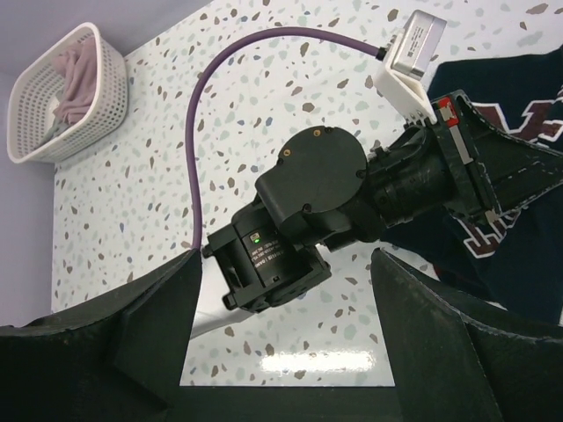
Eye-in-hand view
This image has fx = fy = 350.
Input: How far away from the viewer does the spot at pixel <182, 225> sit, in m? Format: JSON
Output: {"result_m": 0.63}
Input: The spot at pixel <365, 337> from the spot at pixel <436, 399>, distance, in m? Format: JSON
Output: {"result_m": 0.39}
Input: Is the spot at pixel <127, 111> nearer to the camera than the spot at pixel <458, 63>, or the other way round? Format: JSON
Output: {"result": "spot at pixel <458, 63>"}
